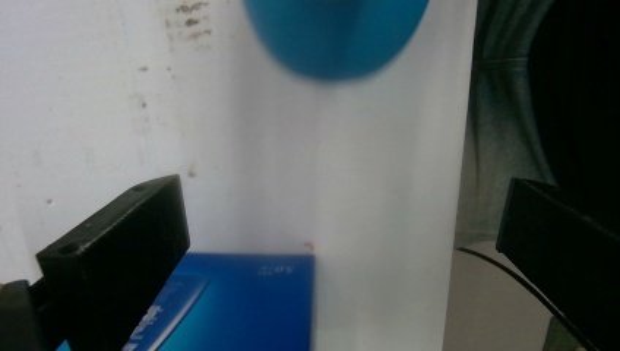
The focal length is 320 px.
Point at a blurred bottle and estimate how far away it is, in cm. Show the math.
Location: (337, 35)
Endpoints: (261, 40), (408, 40)
Span in pixels = 408 - 261 = 147 px
Real span ~ 12.6 cm
Distance from the camera = focal length * real span / span in pixels = 320 * 12.6 / 147 = 27.4 cm
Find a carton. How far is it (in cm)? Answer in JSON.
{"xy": [242, 300], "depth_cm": 25.6}
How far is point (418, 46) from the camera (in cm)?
27.0
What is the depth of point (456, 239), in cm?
42.9
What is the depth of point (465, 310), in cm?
104.7
